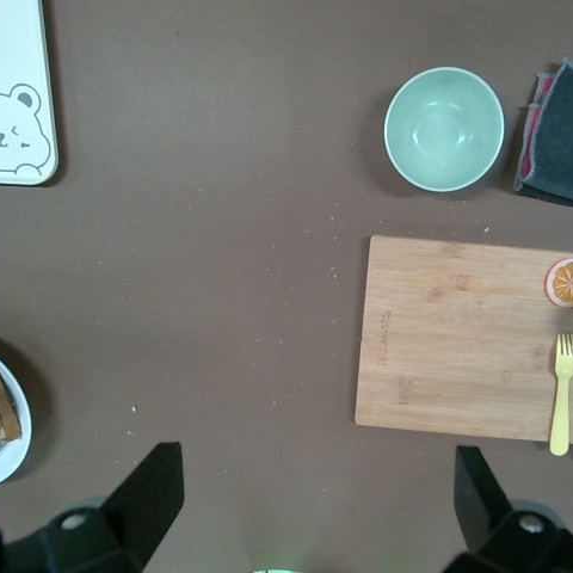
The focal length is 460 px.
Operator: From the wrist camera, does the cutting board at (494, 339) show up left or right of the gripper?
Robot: right
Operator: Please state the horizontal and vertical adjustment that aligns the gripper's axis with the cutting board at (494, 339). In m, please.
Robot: right: 0.180, down: 0.045
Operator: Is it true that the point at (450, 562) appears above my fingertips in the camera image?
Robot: no
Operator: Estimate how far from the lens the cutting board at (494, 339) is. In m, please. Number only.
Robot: 0.544
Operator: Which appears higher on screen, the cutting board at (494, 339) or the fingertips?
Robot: the cutting board at (494, 339)
